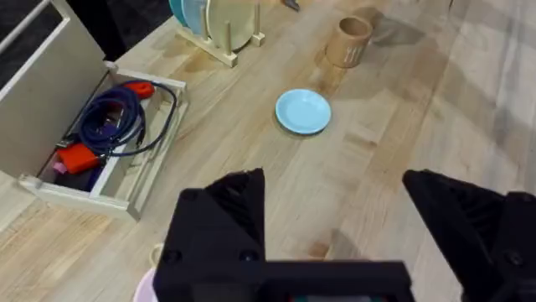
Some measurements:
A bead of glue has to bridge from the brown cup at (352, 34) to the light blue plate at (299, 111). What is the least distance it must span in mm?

74 mm.

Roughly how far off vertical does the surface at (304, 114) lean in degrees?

89°.

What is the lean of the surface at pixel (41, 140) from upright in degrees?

9°.

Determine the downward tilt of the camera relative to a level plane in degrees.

58°.

